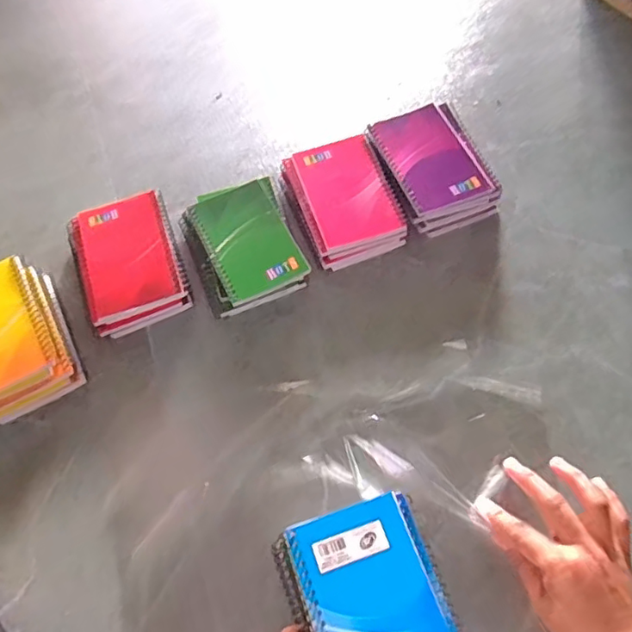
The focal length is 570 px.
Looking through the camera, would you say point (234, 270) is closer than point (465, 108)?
Yes

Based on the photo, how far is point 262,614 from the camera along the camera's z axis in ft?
1.42

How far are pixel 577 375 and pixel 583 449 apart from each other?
6.6cm

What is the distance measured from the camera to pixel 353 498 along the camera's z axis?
46.8 centimetres

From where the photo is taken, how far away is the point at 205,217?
58.3 cm

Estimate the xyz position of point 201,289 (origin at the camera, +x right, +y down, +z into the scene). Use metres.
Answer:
(-0.112, -0.026, 0.559)

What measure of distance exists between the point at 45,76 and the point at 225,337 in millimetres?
469

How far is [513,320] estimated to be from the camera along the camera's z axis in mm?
532

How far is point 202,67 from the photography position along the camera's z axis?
0.72 meters

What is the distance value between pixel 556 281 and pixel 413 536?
293mm

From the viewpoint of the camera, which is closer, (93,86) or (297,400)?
(297,400)

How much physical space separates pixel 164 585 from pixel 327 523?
5.86 inches

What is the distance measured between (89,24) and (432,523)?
77.6cm

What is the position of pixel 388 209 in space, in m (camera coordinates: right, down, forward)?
(0.072, -0.105, 0.563)

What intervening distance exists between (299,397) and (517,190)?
1.056 ft

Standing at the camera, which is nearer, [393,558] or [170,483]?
[393,558]

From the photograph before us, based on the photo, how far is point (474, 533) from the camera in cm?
44.3

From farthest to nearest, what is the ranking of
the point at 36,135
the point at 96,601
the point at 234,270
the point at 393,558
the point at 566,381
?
the point at 36,135 → the point at 234,270 → the point at 566,381 → the point at 96,601 → the point at 393,558

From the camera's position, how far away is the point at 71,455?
1.638ft

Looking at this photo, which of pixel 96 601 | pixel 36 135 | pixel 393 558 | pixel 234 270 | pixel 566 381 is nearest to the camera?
pixel 393 558

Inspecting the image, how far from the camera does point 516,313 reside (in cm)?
53.6

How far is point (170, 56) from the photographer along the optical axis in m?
0.74

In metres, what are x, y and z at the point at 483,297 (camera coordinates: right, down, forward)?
(0.161, -0.018, 0.546)
